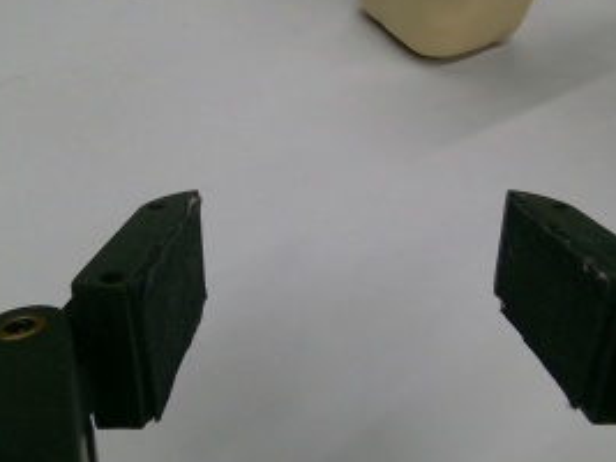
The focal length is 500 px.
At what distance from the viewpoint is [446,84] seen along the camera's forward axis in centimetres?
27.6

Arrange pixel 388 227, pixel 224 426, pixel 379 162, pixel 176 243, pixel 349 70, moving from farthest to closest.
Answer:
pixel 349 70 > pixel 379 162 > pixel 388 227 > pixel 224 426 > pixel 176 243

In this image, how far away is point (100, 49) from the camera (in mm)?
267

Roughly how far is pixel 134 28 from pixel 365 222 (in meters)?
0.179

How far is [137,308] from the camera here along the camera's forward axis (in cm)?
7.2

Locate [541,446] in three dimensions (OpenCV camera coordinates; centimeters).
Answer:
(7.5, 7.0, 15.9)

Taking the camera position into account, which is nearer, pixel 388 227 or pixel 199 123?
pixel 388 227

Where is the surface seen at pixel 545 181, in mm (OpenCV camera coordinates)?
(113, -24, 235)

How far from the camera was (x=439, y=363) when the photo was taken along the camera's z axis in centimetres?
17.4

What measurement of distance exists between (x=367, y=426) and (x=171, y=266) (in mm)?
103

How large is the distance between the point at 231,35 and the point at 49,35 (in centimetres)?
9.7

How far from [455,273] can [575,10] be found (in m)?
0.260

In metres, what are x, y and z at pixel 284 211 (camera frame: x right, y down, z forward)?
(-0.010, -0.008, 0.210)

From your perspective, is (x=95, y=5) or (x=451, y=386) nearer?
(x=451, y=386)

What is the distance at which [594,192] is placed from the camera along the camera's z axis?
23.4cm

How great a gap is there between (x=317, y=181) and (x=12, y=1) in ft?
0.703

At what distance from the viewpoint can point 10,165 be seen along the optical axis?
0.212 m

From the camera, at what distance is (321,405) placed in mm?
162

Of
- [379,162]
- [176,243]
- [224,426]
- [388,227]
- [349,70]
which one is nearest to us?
[176,243]

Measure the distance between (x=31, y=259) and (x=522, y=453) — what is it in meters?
0.182

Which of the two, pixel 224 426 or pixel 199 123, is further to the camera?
pixel 199 123

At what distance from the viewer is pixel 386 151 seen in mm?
238

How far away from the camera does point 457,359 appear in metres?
0.176
